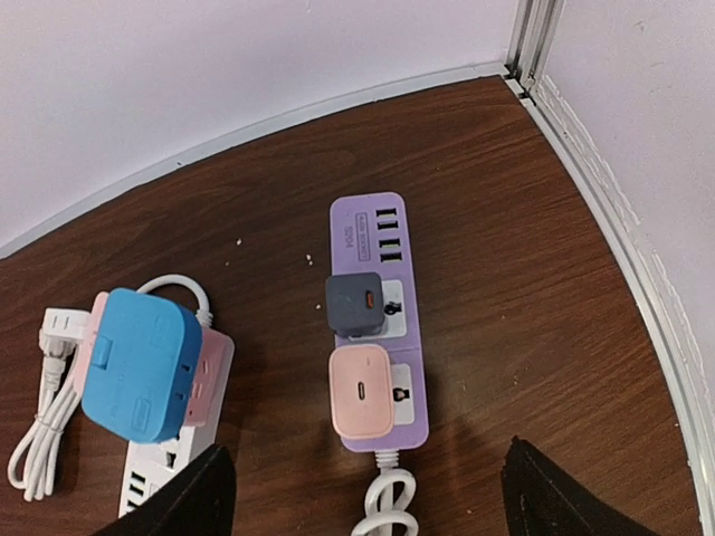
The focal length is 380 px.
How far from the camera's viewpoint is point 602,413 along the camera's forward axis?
0.21 meters

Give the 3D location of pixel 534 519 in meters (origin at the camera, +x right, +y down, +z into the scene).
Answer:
(0.043, 0.064, 0.074)

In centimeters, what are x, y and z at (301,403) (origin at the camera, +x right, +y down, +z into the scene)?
(-4.0, 8.9, 23.1)

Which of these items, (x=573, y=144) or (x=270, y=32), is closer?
(x=270, y=32)

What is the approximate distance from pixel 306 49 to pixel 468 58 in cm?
16.4

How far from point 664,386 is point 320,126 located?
347mm

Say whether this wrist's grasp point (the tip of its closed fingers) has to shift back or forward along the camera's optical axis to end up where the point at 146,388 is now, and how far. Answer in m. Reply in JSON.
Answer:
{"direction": "forward", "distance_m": 0.043}

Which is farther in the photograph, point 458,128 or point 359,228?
point 458,128

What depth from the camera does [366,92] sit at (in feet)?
1.08

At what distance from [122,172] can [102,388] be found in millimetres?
270

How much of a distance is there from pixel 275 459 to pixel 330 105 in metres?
0.29

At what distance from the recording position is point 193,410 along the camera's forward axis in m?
0.18

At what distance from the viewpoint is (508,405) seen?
218 millimetres

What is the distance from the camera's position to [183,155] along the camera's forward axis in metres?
0.32

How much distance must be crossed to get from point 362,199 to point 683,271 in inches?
10.38

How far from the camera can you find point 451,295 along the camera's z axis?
24.8cm

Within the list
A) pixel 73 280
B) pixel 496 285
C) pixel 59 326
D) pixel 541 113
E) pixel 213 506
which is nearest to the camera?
pixel 213 506

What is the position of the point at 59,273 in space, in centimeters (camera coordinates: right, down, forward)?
(-29.8, 0.7, 29.0)

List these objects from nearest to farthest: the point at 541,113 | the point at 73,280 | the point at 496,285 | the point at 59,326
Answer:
1. the point at 59,326
2. the point at 496,285
3. the point at 73,280
4. the point at 541,113

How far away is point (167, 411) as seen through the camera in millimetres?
131

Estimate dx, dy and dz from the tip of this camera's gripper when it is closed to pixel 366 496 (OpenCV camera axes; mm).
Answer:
(1, 75, 95)

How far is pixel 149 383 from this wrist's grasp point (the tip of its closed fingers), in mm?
100

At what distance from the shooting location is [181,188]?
305 mm

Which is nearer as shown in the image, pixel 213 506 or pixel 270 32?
pixel 213 506

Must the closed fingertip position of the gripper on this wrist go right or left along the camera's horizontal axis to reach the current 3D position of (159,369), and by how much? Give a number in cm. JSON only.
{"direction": "left", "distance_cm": 8.6}

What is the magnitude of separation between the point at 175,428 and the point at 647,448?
0.29m

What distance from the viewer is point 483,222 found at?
10.43 inches
